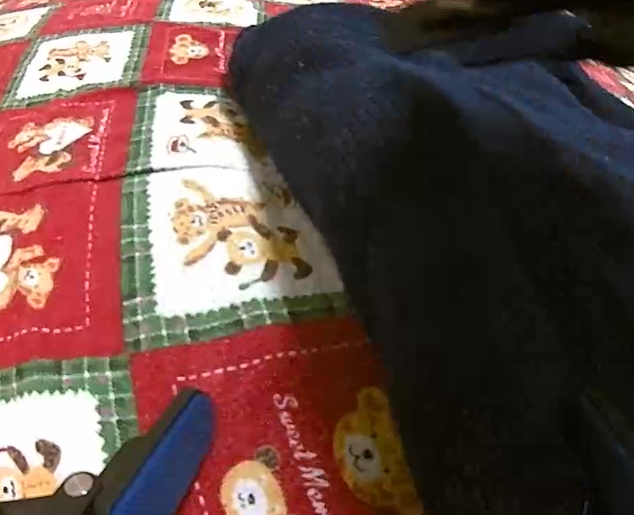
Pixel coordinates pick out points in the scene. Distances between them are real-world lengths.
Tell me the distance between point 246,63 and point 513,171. 5.8 inches
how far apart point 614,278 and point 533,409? 2.0 inches
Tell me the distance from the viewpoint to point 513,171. 4.9 inches
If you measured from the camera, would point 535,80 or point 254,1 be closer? point 535,80
